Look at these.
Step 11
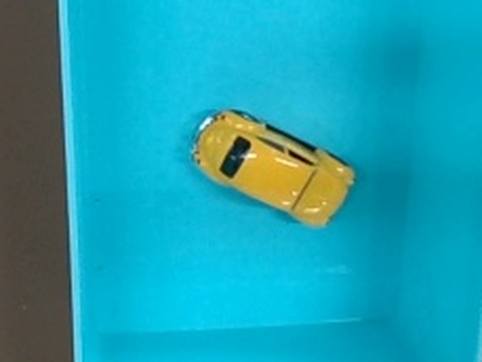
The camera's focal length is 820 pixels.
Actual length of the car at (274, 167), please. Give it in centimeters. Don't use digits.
eleven centimetres
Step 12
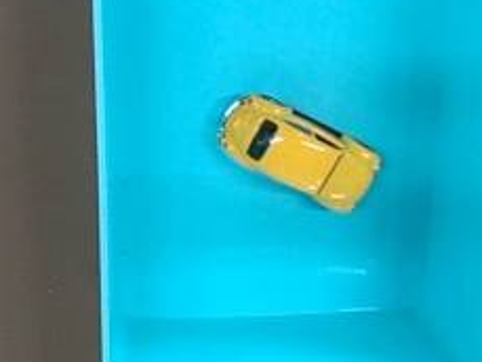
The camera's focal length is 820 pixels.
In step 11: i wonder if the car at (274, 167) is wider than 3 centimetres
yes
